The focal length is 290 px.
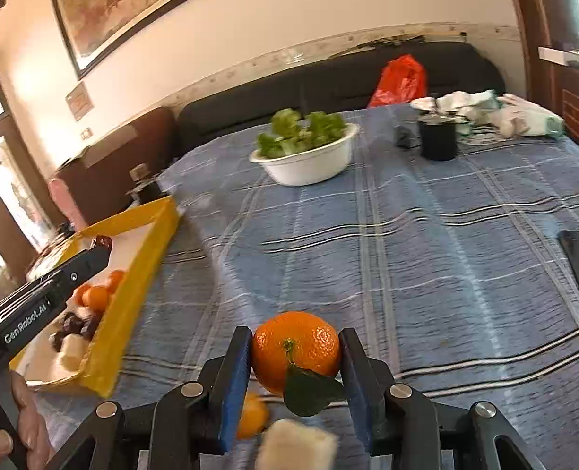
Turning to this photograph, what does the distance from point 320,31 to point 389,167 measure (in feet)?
4.74

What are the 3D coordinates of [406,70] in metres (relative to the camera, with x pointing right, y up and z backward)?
(0.403, 0.587, -0.845)

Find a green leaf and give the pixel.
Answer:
(309, 392)

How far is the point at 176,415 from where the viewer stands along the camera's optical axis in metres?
0.06

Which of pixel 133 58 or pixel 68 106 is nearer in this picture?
pixel 133 58

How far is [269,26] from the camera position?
1.37 meters

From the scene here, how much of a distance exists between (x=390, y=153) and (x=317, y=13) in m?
1.44

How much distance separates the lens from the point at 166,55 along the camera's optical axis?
1.56 meters

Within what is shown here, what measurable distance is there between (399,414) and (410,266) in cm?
17.0

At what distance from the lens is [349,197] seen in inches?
12.92

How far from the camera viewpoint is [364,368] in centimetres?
8.6

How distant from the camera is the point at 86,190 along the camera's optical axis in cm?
117.4

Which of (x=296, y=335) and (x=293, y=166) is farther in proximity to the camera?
(x=293, y=166)

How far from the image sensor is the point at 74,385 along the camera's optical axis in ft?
0.57

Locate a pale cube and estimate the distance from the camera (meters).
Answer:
[297, 456], 0.108 meters

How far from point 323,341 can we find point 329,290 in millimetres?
128

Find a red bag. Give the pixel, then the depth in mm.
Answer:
(399,80), 878 mm

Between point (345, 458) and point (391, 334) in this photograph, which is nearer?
point (345, 458)

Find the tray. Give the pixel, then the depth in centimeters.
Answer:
(145,255), 32.0 centimeters

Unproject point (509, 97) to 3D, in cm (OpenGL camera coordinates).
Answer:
(40.8, 27.1, -38.4)

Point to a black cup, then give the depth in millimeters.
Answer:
(437, 136), 331 millimeters

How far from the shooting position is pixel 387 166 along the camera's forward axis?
1.175ft
